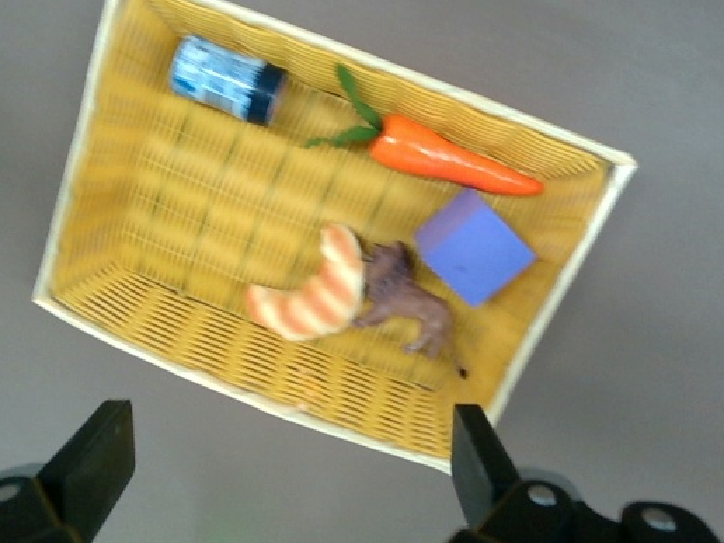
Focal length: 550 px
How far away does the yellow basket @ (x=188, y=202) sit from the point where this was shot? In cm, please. about 47.7 cm
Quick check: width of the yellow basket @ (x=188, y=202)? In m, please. about 0.383 m
